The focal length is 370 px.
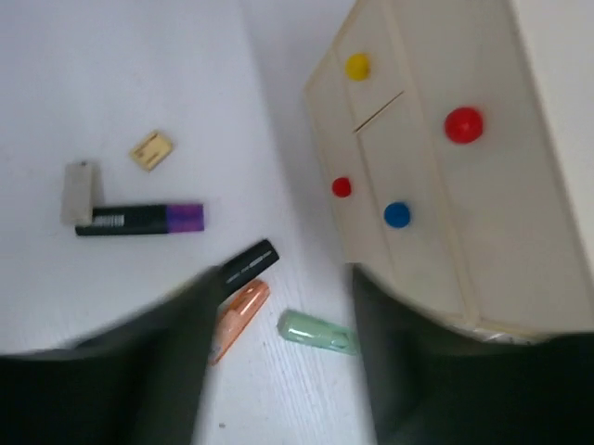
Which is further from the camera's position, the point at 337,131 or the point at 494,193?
the point at 337,131

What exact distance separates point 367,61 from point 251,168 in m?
0.150

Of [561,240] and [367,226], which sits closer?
[561,240]

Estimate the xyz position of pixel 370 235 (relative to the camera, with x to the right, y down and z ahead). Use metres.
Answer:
(0.062, 0.009, 0.318)

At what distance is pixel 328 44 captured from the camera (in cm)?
39.8

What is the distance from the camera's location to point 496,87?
167 millimetres

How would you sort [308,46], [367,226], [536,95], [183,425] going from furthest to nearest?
1. [308,46]
2. [367,226]
3. [536,95]
4. [183,425]

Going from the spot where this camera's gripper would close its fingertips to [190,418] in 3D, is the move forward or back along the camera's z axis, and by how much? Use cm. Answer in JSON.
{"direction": "back", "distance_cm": 8.7}

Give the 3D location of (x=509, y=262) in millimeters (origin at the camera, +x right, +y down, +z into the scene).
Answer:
(107, 19, 185)

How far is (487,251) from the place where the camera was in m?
0.197

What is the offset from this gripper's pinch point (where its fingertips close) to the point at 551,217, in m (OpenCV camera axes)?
(0.115, -0.023, 0.008)

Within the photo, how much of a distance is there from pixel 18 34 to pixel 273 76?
8.88 inches

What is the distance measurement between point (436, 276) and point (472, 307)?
0.033 m

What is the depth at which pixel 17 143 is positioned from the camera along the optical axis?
30.4 centimetres

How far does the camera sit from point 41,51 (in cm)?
31.8

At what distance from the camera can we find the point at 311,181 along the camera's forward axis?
14.73 inches

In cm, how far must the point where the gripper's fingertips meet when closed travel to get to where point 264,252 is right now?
19.3

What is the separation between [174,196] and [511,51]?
0.277m

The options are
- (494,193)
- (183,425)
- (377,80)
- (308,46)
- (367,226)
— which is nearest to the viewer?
(183,425)

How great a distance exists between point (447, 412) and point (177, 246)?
325mm

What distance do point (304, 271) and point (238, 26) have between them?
0.257 m

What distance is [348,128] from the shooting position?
30.9 cm

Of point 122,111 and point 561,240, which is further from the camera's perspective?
point 122,111

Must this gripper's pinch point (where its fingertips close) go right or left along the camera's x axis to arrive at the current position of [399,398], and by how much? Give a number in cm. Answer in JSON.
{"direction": "right", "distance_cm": 1.6}

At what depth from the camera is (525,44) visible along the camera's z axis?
5.93 inches

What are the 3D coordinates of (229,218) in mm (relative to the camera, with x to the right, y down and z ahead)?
(-65, -6, 347)

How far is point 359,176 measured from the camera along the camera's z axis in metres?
0.310
